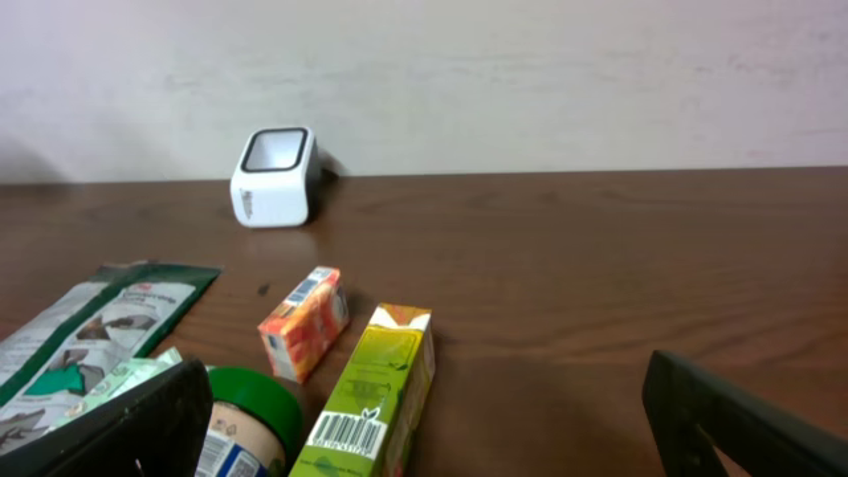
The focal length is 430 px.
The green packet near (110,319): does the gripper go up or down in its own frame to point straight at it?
Down.
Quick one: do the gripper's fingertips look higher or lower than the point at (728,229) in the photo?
Lower.
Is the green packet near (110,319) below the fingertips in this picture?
No.
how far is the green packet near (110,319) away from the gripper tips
36.8 cm.
